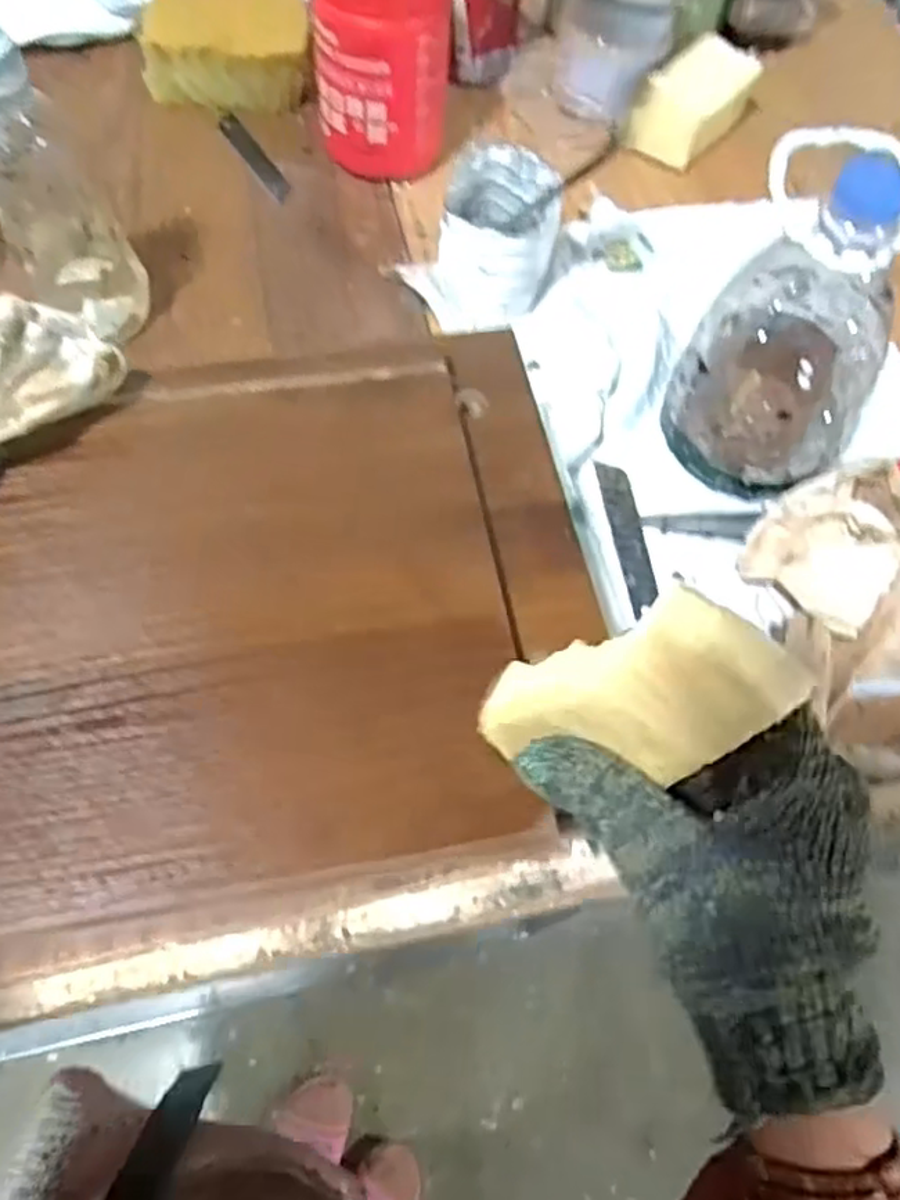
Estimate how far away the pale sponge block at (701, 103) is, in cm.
58.6
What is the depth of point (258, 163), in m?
0.566
